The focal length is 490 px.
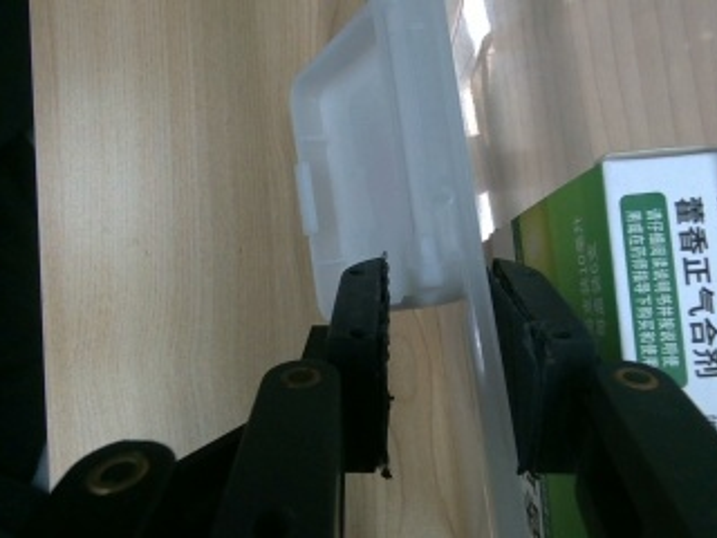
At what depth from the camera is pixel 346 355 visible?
0.247 ft

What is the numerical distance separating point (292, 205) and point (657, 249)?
0.13 metres

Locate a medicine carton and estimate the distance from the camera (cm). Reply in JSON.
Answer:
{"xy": [695, 292], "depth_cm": 8.7}

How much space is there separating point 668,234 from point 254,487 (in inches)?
3.31

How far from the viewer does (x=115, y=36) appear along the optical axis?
0.20 m

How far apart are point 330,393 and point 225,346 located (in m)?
0.13

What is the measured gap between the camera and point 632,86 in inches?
7.32

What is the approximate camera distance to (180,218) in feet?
0.63

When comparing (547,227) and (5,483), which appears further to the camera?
(5,483)

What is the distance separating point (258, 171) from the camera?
19.1 cm

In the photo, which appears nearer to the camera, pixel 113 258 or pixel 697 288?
pixel 697 288

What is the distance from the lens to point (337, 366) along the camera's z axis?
0.246ft

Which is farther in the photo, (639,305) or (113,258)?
(113,258)

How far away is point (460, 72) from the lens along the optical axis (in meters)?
0.19

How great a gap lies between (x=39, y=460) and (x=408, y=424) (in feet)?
0.64

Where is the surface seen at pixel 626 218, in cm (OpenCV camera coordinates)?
(5.1, -1.0, 9.0)

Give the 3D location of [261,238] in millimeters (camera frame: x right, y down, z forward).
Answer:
(-37, -11, 189)

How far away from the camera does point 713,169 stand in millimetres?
87
